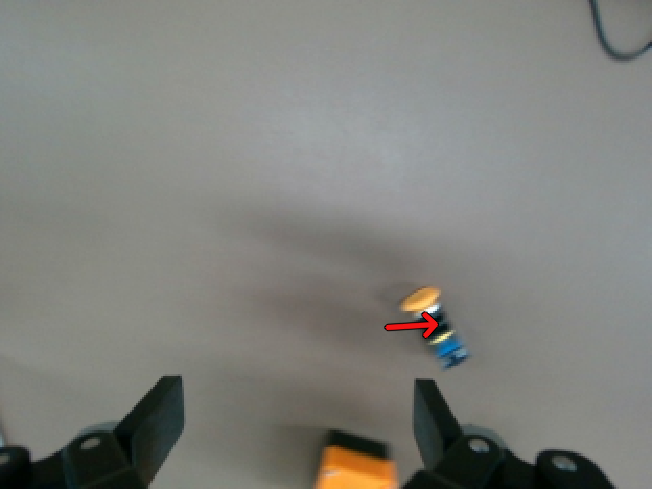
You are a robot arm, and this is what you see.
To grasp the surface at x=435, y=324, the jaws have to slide right.
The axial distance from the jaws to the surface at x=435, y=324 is 22.8 cm.
